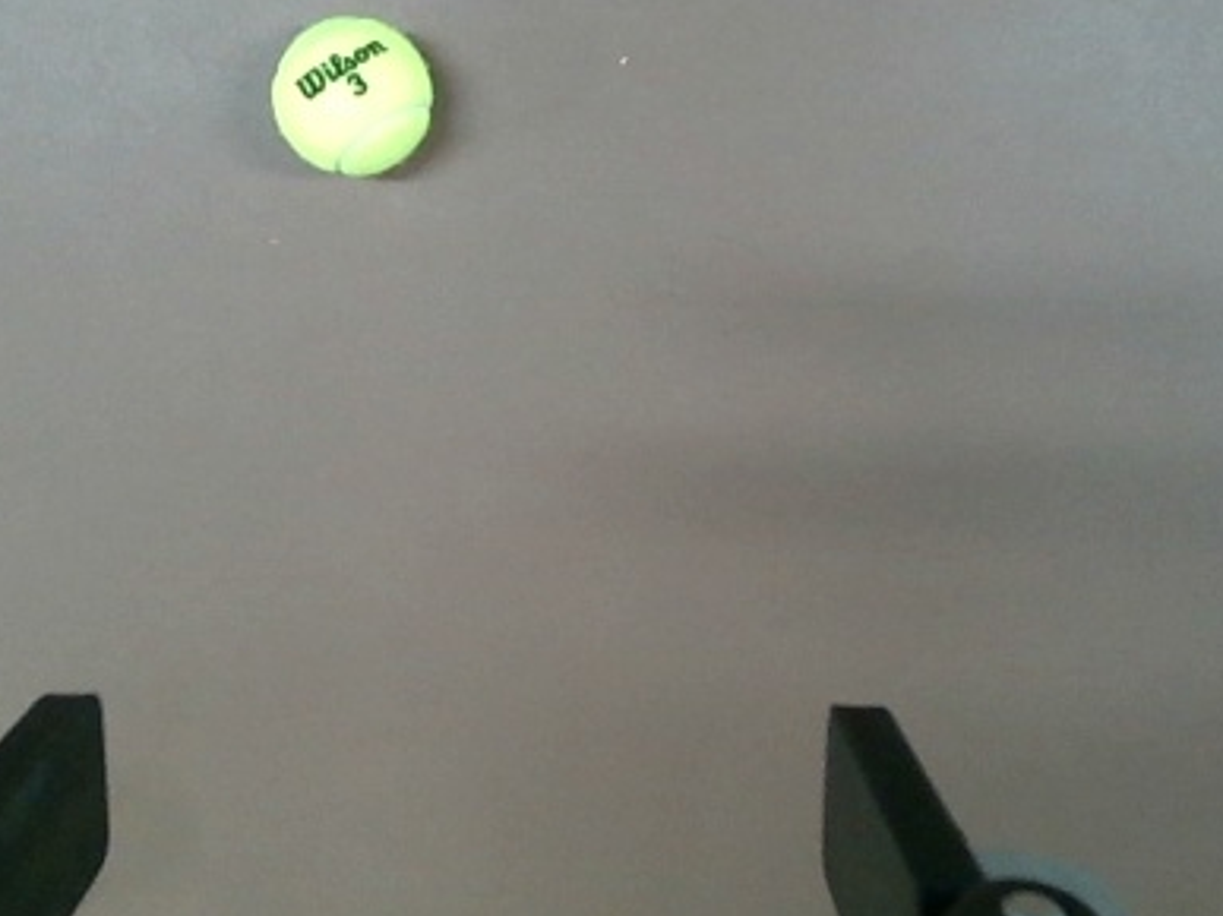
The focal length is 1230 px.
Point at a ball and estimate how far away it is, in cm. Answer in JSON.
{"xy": [355, 93], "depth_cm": 50.8}
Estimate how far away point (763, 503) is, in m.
0.599
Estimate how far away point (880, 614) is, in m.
0.607
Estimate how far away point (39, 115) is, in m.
0.569
